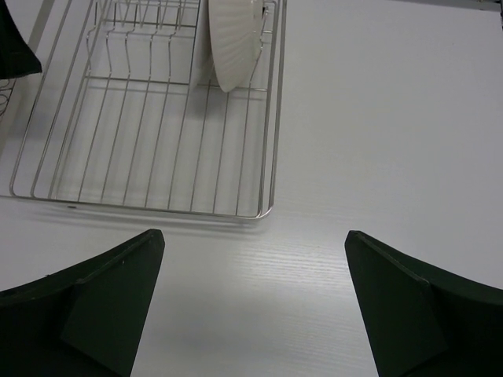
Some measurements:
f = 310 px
the dish rack @ column 114, row 133 sideways distance from gripper ... Left: 21 centimetres.
the dish rack @ column 114, row 133 forward offset from fingertips along the tool axis ... 28 centimetres.
